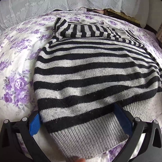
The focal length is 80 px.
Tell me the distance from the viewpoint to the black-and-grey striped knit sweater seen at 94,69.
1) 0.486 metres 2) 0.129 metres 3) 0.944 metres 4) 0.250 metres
2) 0.129 metres
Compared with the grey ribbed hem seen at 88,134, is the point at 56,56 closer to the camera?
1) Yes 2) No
2) No
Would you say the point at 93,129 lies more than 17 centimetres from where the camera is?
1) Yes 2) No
2) No
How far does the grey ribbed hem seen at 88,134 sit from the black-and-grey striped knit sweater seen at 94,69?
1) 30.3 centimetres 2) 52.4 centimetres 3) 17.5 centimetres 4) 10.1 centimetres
4) 10.1 centimetres
